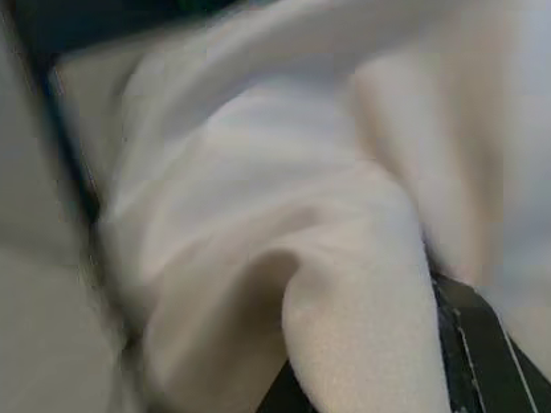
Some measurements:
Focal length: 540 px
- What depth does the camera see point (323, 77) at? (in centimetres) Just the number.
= 12
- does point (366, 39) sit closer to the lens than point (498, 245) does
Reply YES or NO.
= NO
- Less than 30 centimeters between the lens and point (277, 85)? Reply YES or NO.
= YES
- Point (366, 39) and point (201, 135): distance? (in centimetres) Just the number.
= 4
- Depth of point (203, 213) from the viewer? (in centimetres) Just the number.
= 11
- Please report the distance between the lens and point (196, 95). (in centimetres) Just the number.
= 13
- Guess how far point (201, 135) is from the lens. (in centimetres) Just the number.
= 12
